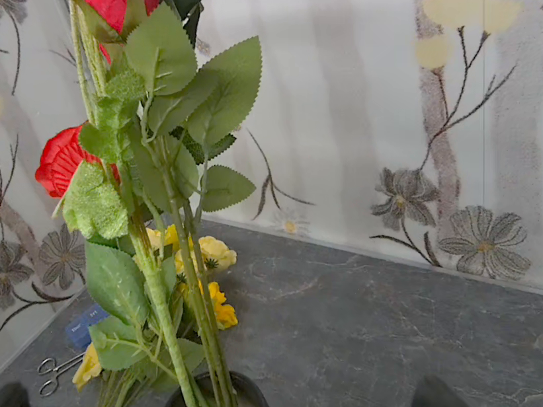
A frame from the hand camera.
From this photo, how wide is the big green leaf at (157, 53)? Tell me briefly.

Approximately 3.1cm.

What distance separates the big green leaf at (157, 53) from the camera? Tell me briefly.

I'd say 21.5cm.

